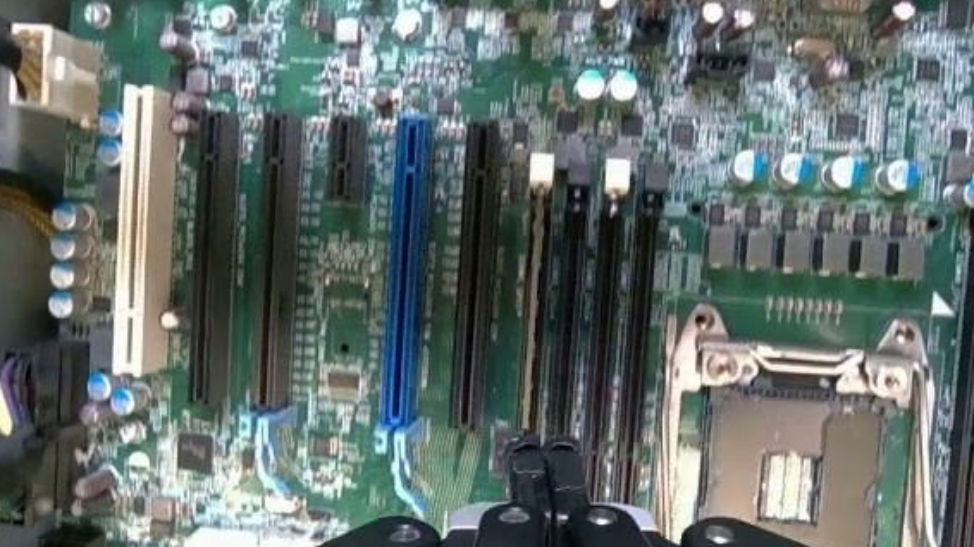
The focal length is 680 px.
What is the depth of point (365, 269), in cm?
20.7
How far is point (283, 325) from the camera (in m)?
0.208
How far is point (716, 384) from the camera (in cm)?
19.4
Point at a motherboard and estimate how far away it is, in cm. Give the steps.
Pixel: (413, 224)
Opposite edges: (55, 297), (967, 247)
Size in the image = sqrt((967 - 55)^2 + (297 - 247)^2) = 913 px
Actual size: about 27.1 cm
Depth = focal length * actual size / size in the image = 680 * 27.1 / 913 = 20.2 cm
